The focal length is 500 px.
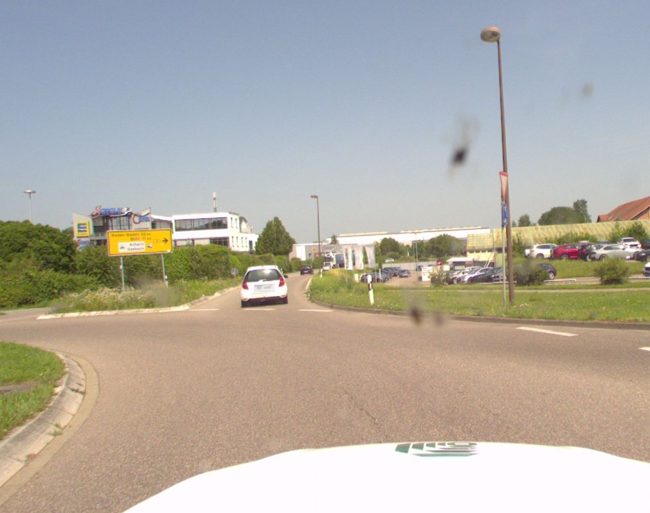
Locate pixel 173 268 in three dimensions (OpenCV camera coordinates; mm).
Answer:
(-12305, 975, 46733)

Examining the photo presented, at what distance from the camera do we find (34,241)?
121ft

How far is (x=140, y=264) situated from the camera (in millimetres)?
41124

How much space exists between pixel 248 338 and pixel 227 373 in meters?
3.77

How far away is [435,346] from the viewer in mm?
8358

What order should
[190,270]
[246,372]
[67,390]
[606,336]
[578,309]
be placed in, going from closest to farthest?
[67,390] → [246,372] → [606,336] → [578,309] → [190,270]

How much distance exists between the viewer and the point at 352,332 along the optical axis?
10.9m

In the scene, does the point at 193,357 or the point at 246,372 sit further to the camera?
the point at 193,357

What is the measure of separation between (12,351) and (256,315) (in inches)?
264

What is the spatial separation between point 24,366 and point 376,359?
5.21 m

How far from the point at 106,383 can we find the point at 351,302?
10385 millimetres

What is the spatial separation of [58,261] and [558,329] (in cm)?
3571

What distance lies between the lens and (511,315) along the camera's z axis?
1083 centimetres

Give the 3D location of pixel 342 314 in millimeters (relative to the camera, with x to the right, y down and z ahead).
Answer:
(612, 1684, 14874)

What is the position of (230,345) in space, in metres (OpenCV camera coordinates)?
(-1.74, 1.74, 10.55)

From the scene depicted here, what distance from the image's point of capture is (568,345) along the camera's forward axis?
7.52m

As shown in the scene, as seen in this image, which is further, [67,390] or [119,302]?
[119,302]

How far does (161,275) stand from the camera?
45.1 meters

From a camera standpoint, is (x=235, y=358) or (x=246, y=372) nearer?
(x=246, y=372)

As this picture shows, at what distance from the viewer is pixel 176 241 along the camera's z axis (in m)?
25.6

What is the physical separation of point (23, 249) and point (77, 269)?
3.09m

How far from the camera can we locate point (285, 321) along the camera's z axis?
14.1 meters

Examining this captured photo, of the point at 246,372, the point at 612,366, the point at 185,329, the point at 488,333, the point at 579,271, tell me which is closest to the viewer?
the point at 612,366
